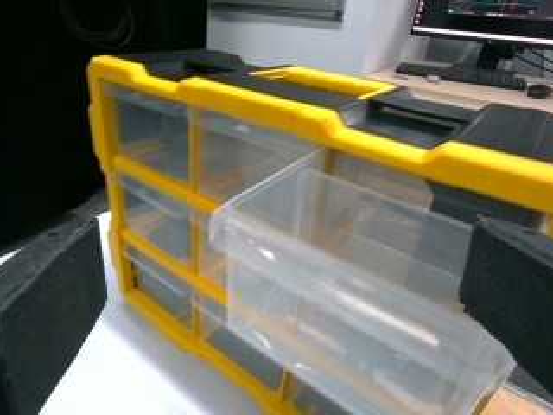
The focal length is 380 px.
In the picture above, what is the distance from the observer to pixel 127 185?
38.3 centimetres

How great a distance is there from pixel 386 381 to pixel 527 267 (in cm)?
11.0

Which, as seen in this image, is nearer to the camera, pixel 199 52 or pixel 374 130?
pixel 374 130

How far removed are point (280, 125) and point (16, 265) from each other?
197 millimetres

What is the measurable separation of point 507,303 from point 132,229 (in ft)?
1.34

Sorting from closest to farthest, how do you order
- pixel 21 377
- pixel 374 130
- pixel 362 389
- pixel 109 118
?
1. pixel 21 377
2. pixel 362 389
3. pixel 374 130
4. pixel 109 118

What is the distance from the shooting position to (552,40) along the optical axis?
1.44m

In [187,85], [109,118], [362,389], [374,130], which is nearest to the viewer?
[362,389]

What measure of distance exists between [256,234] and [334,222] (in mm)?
81

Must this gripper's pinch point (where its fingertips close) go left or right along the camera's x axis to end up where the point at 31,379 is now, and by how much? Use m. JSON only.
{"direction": "left", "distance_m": 0.043}

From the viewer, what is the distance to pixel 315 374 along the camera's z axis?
187 mm

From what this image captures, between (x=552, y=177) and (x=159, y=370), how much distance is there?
1.309ft

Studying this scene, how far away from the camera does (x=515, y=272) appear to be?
81mm

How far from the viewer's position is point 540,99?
133.4cm

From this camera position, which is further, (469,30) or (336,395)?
(469,30)

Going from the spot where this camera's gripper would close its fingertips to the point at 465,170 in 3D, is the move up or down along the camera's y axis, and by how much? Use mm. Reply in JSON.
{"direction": "up", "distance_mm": 25}

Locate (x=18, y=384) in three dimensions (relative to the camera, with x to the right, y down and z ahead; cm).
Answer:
(-4.3, 2.9, 5.9)

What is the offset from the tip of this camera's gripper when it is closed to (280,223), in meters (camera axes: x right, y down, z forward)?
(0.002, 0.003, 0.109)

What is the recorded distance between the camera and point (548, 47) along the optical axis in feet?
4.75

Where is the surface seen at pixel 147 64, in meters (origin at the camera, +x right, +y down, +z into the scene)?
(-0.117, -0.130, 0.333)

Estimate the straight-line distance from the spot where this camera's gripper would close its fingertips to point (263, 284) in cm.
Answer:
7.7

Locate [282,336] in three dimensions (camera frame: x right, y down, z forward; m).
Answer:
(0.003, 0.065, 0.189)

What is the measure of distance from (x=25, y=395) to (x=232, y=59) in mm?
386

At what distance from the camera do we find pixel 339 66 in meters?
1.42

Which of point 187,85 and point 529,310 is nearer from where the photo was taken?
point 529,310

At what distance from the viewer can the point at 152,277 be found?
1.481 feet

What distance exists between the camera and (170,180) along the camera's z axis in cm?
35.1
